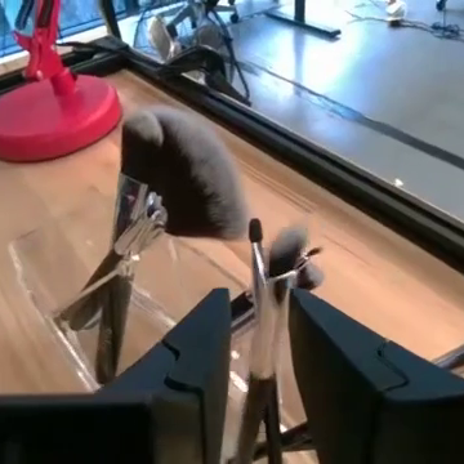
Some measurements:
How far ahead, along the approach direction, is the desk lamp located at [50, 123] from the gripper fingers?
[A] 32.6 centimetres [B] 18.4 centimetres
A
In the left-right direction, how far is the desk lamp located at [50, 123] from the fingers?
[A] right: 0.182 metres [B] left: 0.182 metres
B
